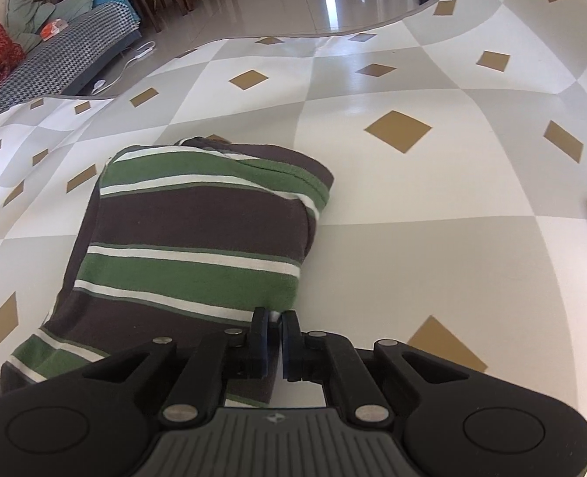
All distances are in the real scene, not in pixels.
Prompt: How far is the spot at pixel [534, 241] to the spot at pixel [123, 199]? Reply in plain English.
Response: Approximately 27.8 centimeters.

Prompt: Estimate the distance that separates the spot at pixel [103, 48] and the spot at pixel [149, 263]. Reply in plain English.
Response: Close to 180.9 centimeters.

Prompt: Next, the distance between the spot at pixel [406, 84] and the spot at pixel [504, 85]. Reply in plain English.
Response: About 12.5 centimeters, straight-line.

